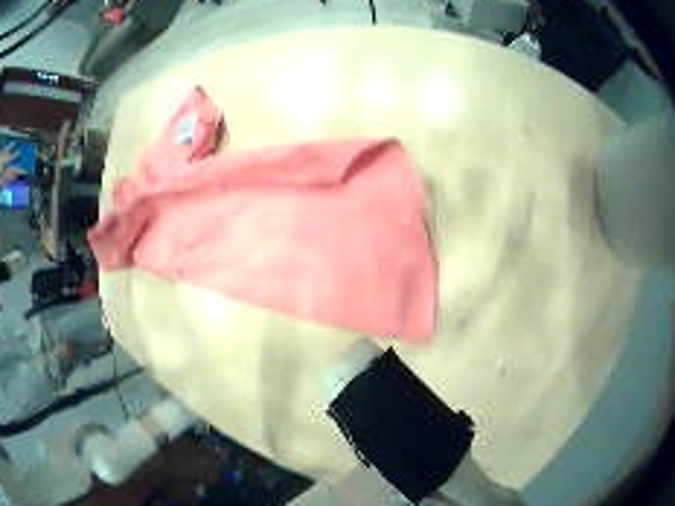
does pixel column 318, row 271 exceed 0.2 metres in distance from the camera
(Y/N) Y
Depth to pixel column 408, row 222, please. About 0.217 metres
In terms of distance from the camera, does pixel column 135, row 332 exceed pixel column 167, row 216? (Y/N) Y
